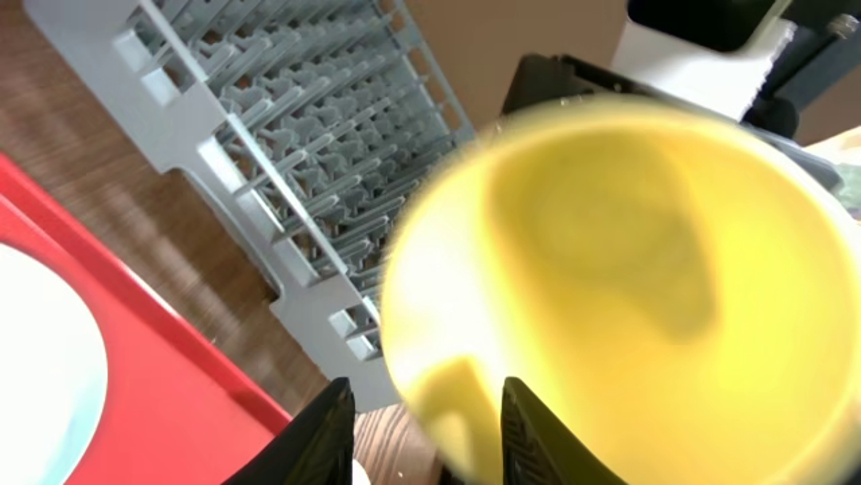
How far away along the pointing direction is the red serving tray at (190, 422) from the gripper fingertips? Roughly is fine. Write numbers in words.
Seven inches.

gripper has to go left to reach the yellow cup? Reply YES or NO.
NO.

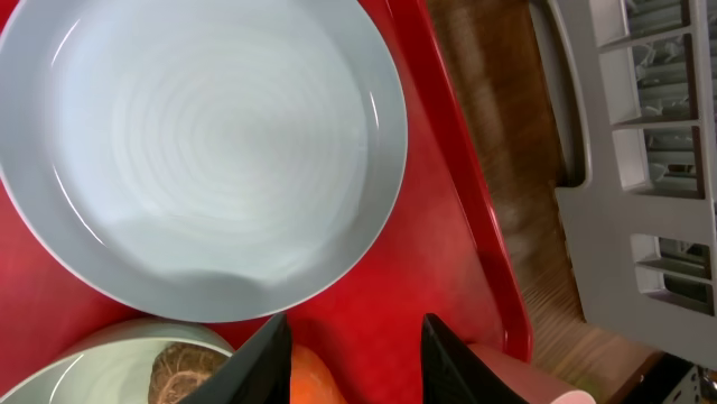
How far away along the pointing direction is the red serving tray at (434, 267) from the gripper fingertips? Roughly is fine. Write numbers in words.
Six inches.

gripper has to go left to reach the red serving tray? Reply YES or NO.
NO.

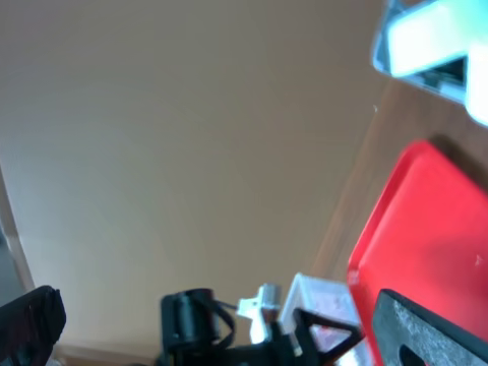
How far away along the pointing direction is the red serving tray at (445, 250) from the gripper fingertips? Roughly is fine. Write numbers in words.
Ten inches.

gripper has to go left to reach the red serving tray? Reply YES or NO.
NO.

